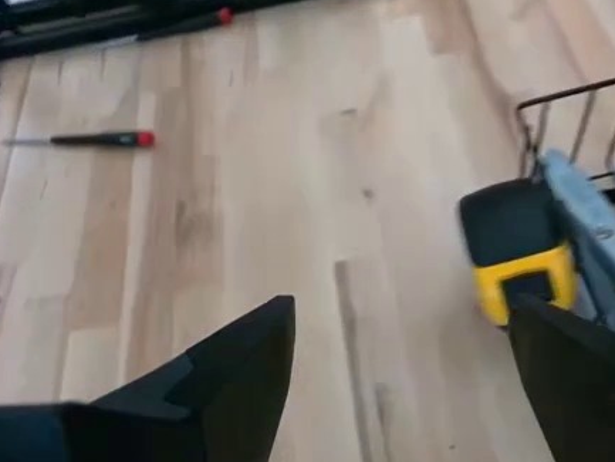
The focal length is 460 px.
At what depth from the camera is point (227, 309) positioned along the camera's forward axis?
1.229 feet

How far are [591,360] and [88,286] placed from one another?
412 millimetres

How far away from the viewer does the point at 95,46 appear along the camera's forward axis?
1.830 ft

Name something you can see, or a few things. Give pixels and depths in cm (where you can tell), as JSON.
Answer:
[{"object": "grey utility knife", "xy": [610, 240], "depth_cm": 28.1}, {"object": "black wire basket", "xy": [614, 101]}]

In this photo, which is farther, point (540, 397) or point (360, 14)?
point (360, 14)

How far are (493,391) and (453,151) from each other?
0.672ft

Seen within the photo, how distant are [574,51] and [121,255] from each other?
0.465m

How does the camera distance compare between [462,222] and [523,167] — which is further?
[523,167]

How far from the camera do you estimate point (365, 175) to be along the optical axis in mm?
406

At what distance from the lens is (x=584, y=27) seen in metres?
0.433

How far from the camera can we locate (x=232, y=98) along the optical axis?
48.0 centimetres

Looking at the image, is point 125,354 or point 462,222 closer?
point 462,222

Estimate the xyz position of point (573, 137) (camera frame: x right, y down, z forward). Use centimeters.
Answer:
(23.4, -8.3, 38.0)

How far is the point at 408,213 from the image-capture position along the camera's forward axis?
38.0 centimetres

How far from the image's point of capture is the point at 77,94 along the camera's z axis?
0.525 meters

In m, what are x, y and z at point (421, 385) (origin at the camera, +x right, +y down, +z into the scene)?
(0.081, 0.110, 0.318)

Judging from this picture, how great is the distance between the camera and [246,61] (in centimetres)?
50.1

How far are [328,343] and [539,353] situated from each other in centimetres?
26.8
